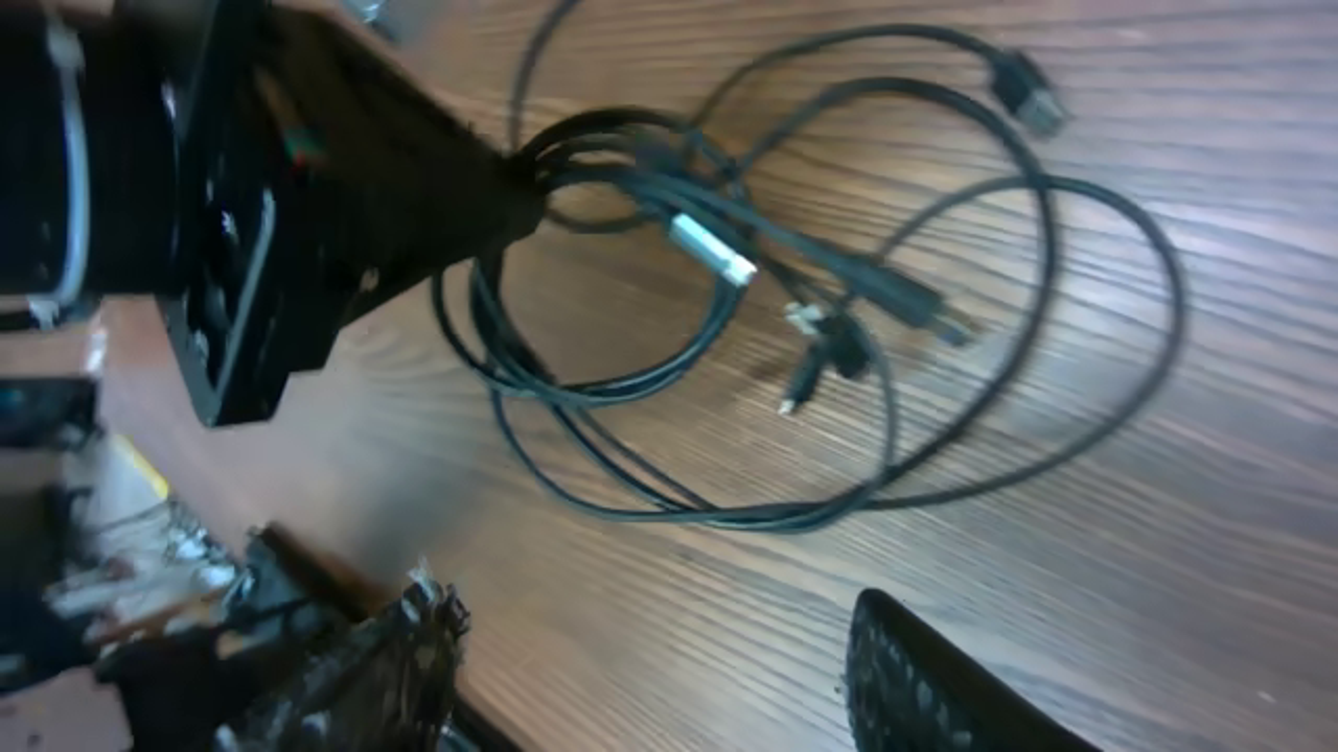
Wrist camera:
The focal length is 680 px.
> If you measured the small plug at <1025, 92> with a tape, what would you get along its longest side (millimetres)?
34 millimetres end to end.
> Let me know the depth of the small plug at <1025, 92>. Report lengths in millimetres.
It's roughly 244 millimetres from the lens.
